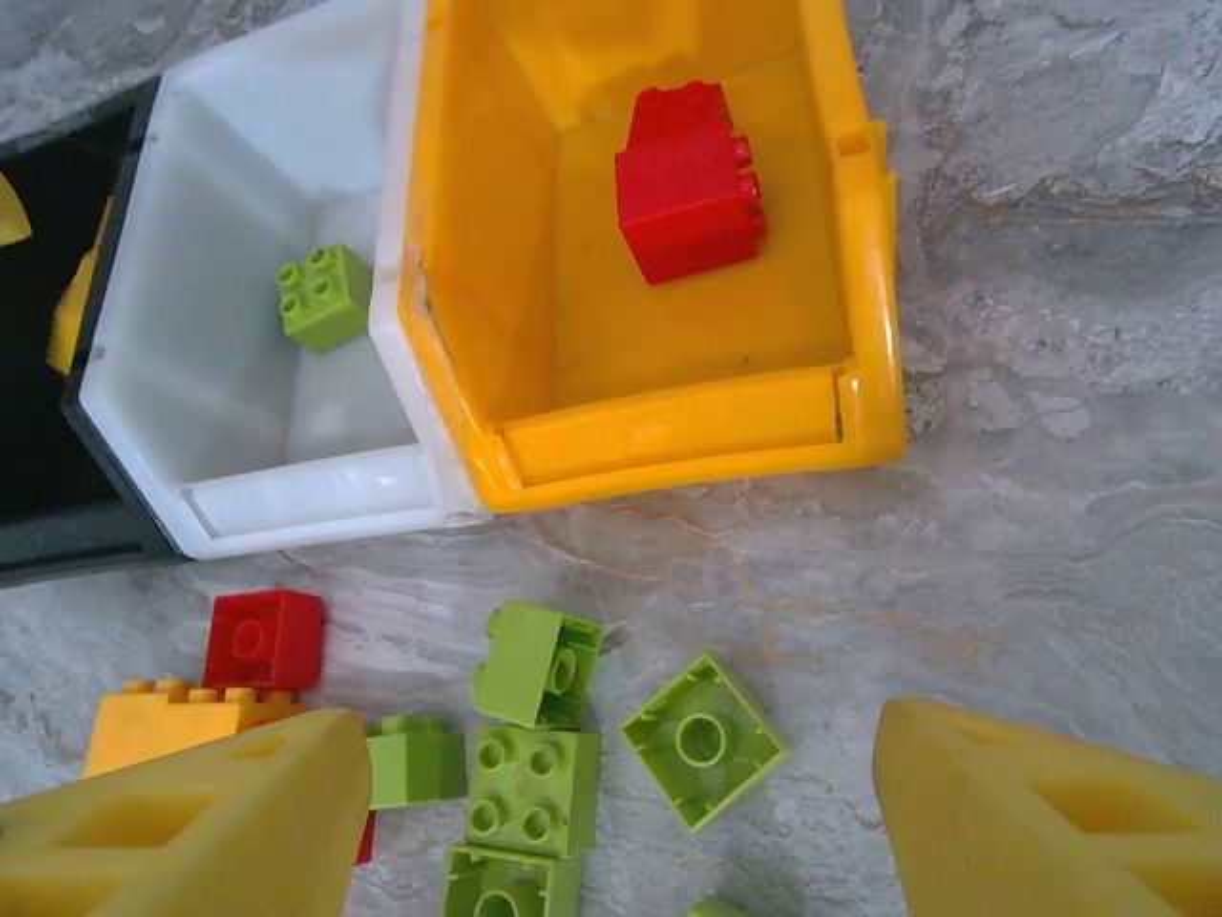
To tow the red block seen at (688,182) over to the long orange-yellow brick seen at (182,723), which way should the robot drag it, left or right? Left
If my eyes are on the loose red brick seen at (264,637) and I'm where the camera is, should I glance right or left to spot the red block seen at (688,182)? Right
